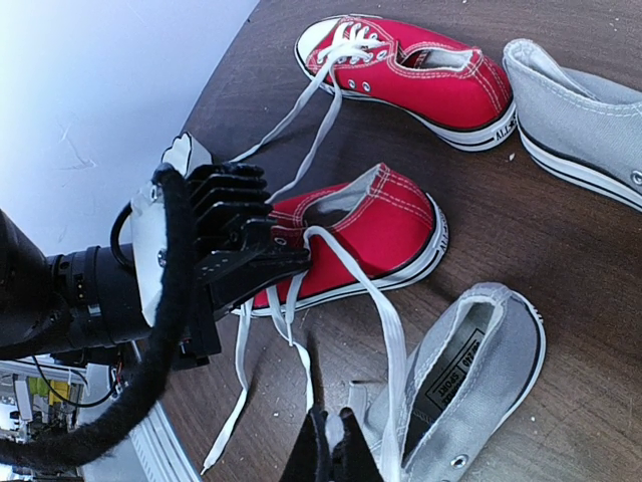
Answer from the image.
1. Determine whether the surface at (43, 190) is positioned at a distance of less than 0.3m from the camera.
No.
2. Give me the depth of the surface at (533, 17). Give it in meters. Round it. Use a full sentence.
By my estimate, the surface at (533, 17) is 0.20m from the camera.
3. I'd like the distance from the camera to the surface at (339, 374). Give it in meters. Round it. Use a full sentence.
The camera sees the surface at (339, 374) at a depth of 0.23m.
4. What is the distance between the surface at (251, 27) and the surface at (577, 246), measured point to point in meters? Round it. Use a full sentence.
The 3D distance between the surface at (251, 27) and the surface at (577, 246) comes to 0.63m.
